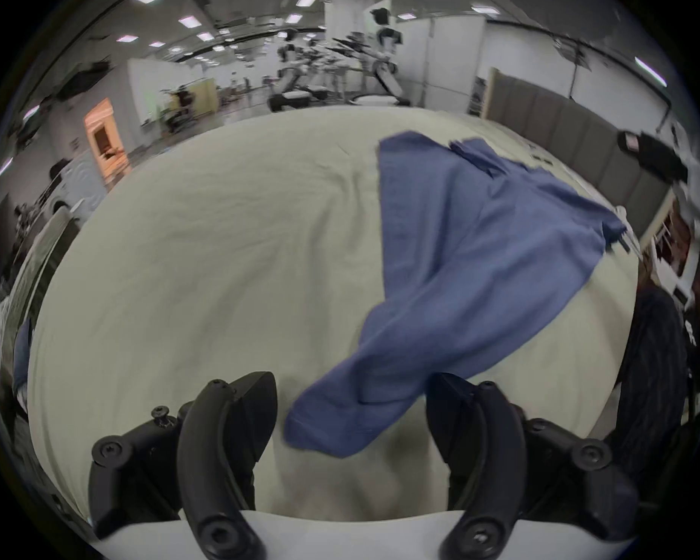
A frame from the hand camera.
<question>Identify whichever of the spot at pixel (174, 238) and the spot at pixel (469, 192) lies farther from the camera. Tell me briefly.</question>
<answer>The spot at pixel (469, 192).</answer>
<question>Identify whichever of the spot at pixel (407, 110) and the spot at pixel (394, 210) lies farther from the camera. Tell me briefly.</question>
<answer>The spot at pixel (407, 110).</answer>
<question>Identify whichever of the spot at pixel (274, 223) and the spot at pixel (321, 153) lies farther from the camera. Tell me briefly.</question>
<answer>The spot at pixel (321, 153).</answer>
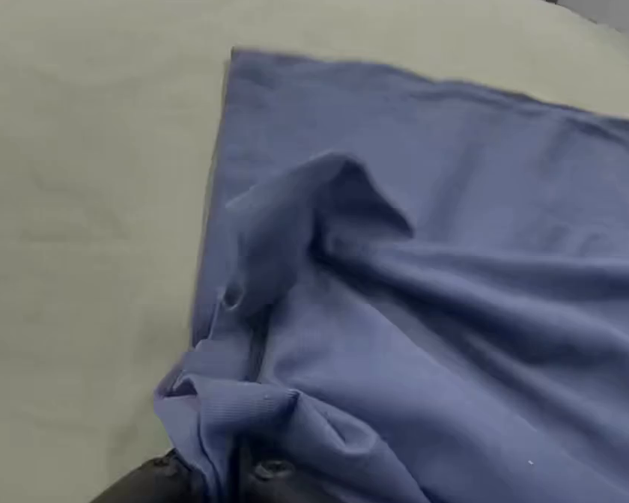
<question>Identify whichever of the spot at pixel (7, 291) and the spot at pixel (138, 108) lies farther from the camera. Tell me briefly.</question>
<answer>The spot at pixel (138, 108).</answer>
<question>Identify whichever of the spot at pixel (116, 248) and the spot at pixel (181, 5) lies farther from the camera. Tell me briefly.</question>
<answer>The spot at pixel (181, 5).</answer>
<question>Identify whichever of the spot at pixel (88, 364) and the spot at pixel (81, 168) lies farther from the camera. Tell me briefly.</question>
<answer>The spot at pixel (81, 168).</answer>
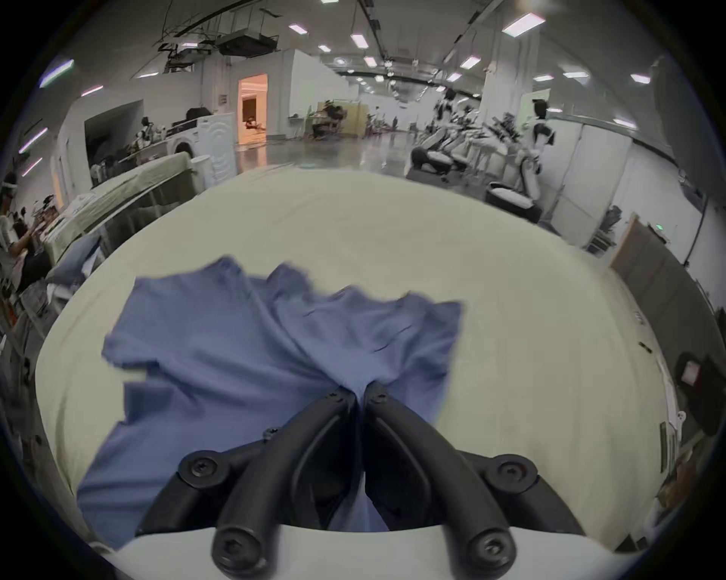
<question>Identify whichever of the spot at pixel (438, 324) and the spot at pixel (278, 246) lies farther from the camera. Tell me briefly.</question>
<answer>The spot at pixel (278, 246).</answer>
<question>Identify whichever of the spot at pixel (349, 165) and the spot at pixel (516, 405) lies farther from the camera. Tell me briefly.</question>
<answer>The spot at pixel (349, 165).</answer>
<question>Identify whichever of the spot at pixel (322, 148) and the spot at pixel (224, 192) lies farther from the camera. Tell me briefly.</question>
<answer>The spot at pixel (322, 148).</answer>
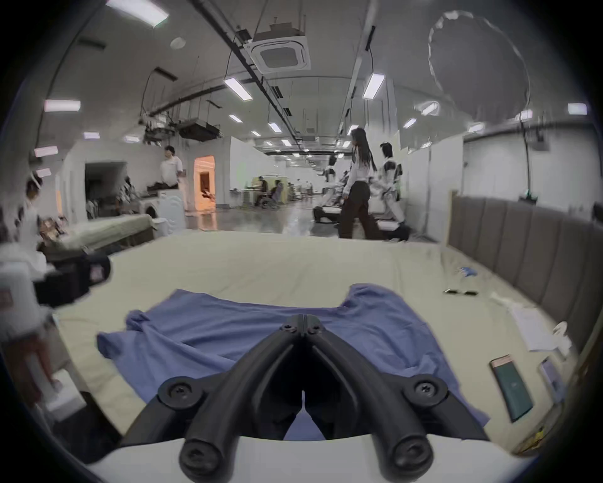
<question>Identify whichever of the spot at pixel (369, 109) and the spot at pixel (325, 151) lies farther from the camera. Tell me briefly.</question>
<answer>The spot at pixel (325, 151).</answer>
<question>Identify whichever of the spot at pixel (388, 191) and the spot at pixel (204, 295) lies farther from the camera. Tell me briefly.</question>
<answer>The spot at pixel (388, 191).</answer>
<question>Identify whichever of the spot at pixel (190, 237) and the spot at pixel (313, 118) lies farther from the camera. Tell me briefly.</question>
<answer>The spot at pixel (313, 118).</answer>
